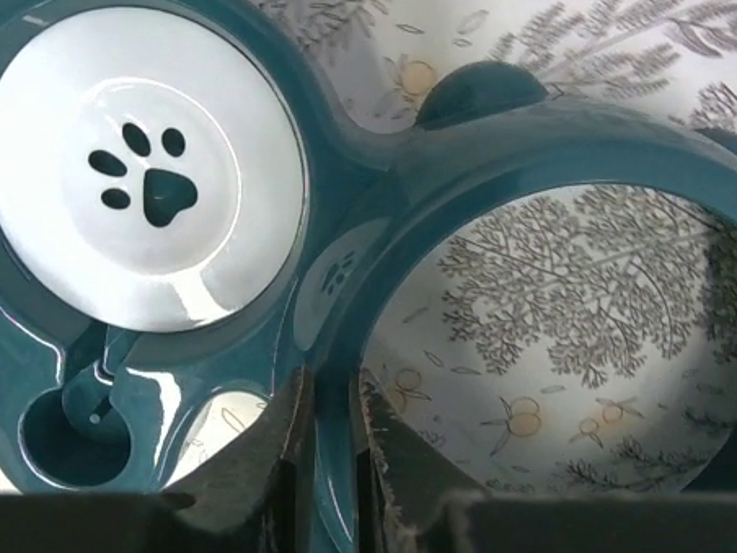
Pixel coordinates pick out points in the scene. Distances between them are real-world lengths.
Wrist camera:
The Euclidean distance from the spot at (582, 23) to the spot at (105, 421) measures 18.3 cm.
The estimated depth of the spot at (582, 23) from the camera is 19.0 cm.
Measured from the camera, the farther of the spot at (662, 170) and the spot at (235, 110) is the spot at (235, 110).
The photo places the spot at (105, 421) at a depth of 18.5 cm.
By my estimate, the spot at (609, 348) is 21.6 cm from the camera.
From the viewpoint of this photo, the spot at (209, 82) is 16.5 cm away.
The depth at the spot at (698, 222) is 20.5 cm.
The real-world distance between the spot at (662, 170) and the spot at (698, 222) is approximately 7.2 cm.
